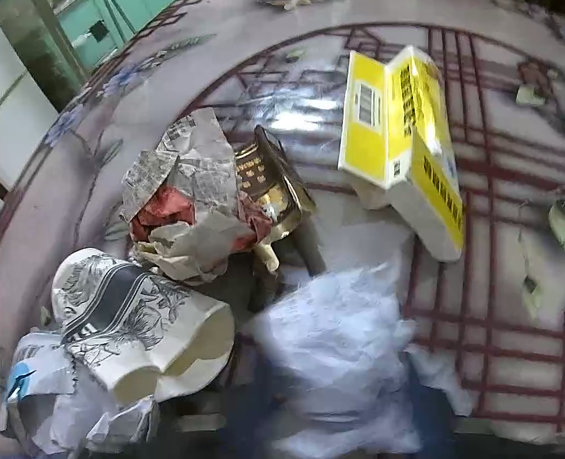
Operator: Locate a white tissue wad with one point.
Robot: x=338, y=330
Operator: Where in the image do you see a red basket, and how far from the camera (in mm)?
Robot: No red basket in view, so I can't say.
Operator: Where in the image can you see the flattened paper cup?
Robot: x=142, y=319
